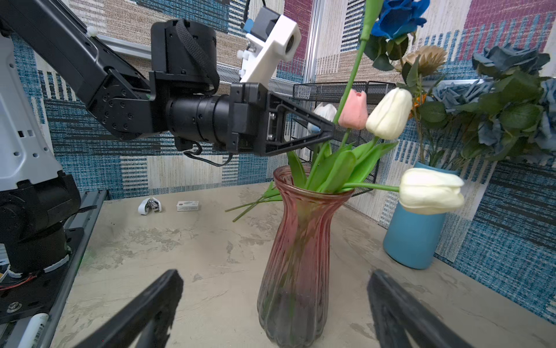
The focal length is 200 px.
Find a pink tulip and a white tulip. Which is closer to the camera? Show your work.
Pink tulip: pixel (354, 116), depth ≈ 23.1 cm
White tulip: pixel (429, 189), depth ≈ 15.6 cm
Comparison: 15.6 < 23.1
Closer to the camera: white tulip
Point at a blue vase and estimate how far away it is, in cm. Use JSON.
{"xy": [412, 237], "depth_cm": 42.3}
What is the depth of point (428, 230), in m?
0.409
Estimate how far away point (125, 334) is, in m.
0.062
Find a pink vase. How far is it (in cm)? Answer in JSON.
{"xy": [292, 301], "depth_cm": 24.9}
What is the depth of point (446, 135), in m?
0.435
